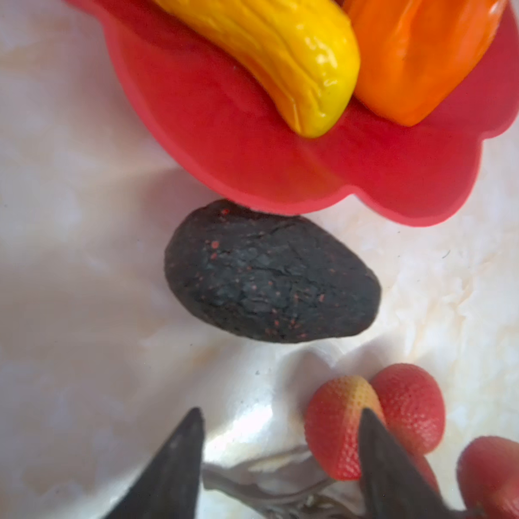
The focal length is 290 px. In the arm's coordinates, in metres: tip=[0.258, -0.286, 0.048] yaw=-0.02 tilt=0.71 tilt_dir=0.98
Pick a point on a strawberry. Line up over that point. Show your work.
Strawberry: at (339, 401)
Going straight down, the gripper lands at: (237, 387)
Error right in the image ≈ 0.037 m
Error up in the image ≈ -0.003 m
Image right, in the arm's axes = (cos(yaw), sin(yaw)) = (cos(-0.02), sin(-0.02)) = (1.000, -0.020)
Image up, in the arm's axes = (-sin(yaw), cos(yaw)) = (0.020, 1.000)
Move = error right × image right + error up × image up = 0.037 × (1.000, -0.020) + (-0.003) × (0.020, 1.000) = (0.037, -0.004) m
Goal = tip + move = (0.258, -0.286) + (0.037, -0.004) = (0.295, -0.290) m
Distance to move = √(0.037² + (-0.004)²) = 0.037 m
Lined up already (within 0.02 m)? 0.037 ≥ 0.02, so no
